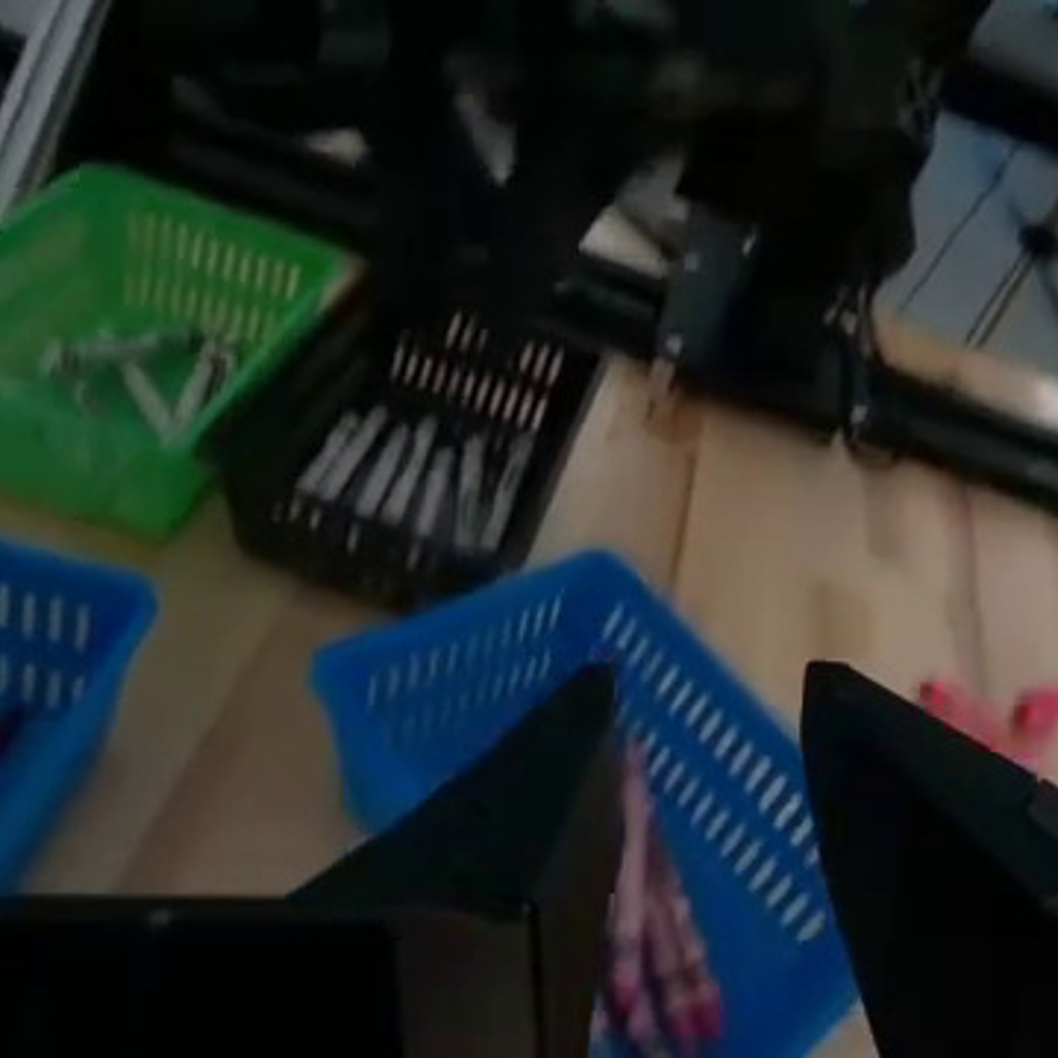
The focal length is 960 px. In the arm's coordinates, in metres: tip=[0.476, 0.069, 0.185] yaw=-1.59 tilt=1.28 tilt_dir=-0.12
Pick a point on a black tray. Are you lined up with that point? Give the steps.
Black tray: at (409, 456)
Going straight down, the gripper lands: below the image
Gap right in the image ≈ -0.051 m
Gap up in the image ≈ 0.262 m
Image right, in the arm's axes = (cos(yaw), sin(yaw)) = (cos(-1.59), sin(-1.59)) = (-0.019, -1.000)
Image up, in the arm's axes = (-sin(yaw), cos(yaw)) = (1.000, -0.019)
Move = gap right × image right + gap up × image up = -0.051 × (-0.019, -1.000) + 0.262 × (1.000, -0.019) = (0.263, 0.046) m
New position = tip + move = (0.476, 0.069) + (0.263, 0.046) = (0.739, 0.115) m
Distance to move = √(0.263² + 0.046²) = 0.267 m
Lined up (within 0.02 m)? 0.267 ≥ 0.02, so no
